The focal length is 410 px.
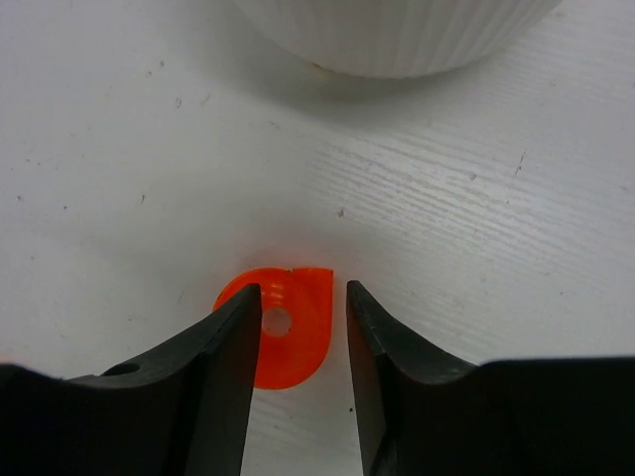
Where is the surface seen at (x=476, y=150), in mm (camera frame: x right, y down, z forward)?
(64, -35, 162)

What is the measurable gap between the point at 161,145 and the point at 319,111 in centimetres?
7.0

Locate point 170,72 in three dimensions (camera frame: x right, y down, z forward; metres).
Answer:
(-0.063, -0.072, 0.174)

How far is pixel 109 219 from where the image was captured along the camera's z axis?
0.589 feet

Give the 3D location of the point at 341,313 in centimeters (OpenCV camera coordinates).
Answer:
(1.0, 3.1, 17.0)

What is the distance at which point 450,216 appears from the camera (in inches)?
6.45

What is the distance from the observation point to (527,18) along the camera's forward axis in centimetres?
12.5

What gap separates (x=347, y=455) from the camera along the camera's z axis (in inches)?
6.76

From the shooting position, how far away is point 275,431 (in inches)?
6.88

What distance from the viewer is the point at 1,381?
33 mm

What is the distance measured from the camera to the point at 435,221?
165mm

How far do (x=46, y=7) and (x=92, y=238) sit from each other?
105mm

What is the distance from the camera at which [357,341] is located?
0.10m

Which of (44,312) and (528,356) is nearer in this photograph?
(528,356)

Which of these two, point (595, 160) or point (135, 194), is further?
point (135, 194)

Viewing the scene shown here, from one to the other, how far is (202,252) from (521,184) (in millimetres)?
135

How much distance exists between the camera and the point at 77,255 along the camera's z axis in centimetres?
18.2

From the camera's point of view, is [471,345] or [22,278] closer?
[471,345]

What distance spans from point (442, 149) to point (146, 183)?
0.13m

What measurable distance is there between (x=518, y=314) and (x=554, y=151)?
0.218 feet

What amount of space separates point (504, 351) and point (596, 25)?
5.23 inches
